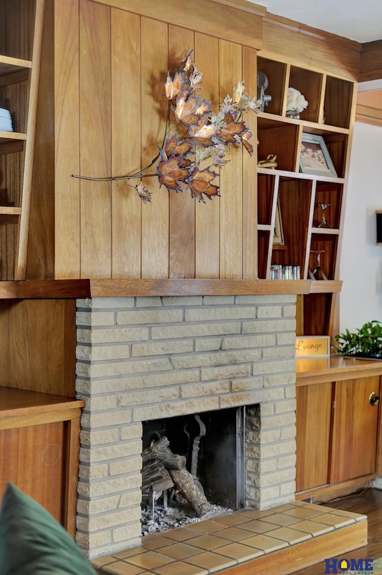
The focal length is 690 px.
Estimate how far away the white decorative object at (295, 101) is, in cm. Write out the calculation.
Edge pixels: (296, 89), (296, 118)
Physical span ≈ 17.2 cm
Span in pixels = 118 - 89 = 29 px
Distance from the camera = focal length · physical span / span in pixels = 690 · 17.2 / 29 = 409.2 cm
